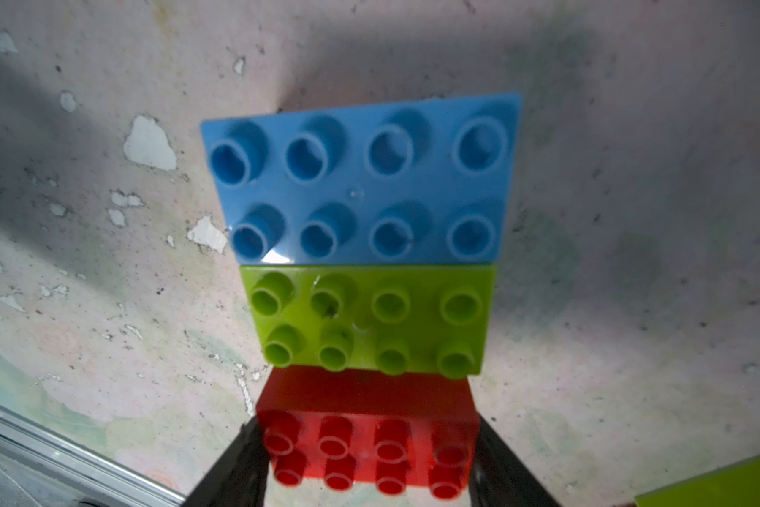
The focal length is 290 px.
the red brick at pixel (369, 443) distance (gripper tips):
1.3 centimetres.
